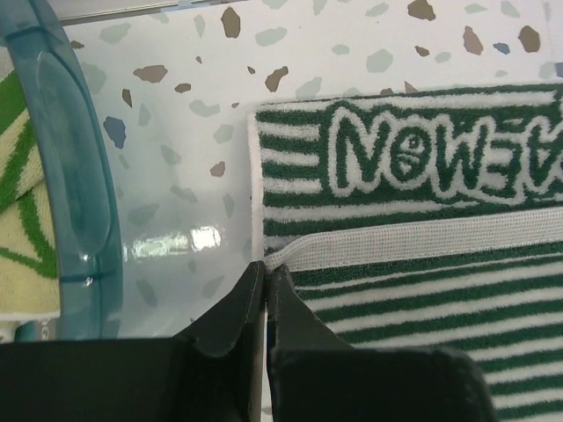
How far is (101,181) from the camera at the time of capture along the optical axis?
0.151m

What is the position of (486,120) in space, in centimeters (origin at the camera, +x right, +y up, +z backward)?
(12.9, 6.0, -21.9)

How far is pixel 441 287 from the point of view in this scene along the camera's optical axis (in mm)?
209

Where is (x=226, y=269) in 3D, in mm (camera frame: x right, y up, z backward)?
(-39, -35, -219)

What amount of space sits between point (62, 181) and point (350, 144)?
15.3 cm

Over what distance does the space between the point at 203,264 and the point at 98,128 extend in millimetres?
100

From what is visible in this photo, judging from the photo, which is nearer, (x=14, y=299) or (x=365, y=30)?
(x=14, y=299)

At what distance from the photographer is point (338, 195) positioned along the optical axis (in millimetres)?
211

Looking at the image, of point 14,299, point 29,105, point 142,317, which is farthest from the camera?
point 142,317

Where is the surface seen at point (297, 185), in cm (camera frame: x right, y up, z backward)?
(0.6, 1.8, -20.9)

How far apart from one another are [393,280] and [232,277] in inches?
3.91

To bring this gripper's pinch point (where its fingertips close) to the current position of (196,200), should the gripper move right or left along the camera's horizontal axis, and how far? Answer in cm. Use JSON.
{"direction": "left", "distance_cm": 5.0}

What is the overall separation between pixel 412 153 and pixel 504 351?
140 mm

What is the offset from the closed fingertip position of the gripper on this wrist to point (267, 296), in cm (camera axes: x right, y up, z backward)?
(0.2, -0.3, 3.4)

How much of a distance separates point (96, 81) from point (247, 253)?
14.8 cm

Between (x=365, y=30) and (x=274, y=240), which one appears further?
(x=365, y=30)

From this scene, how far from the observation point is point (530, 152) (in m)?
0.218

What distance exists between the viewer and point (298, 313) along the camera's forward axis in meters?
0.090

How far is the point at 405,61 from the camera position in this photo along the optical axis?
228mm

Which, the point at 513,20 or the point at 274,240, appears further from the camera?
the point at 513,20

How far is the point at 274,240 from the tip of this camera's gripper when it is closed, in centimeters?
5.9

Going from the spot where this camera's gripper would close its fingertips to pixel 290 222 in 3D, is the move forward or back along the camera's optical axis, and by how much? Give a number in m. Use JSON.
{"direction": "forward", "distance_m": 0.061}

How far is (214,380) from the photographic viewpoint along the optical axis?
1.82 inches

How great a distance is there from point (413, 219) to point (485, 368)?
0.107m

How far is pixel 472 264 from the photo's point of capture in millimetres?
206

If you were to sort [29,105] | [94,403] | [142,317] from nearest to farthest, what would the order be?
1. [94,403]
2. [29,105]
3. [142,317]

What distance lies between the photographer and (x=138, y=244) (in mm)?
217
